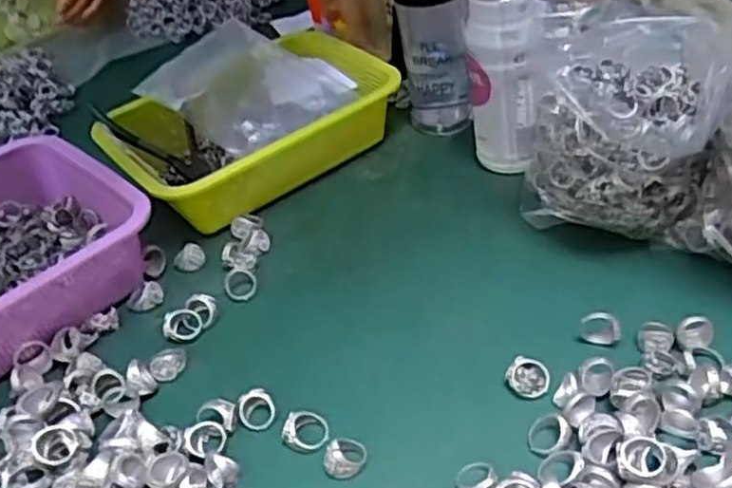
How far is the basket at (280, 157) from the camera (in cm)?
72.4
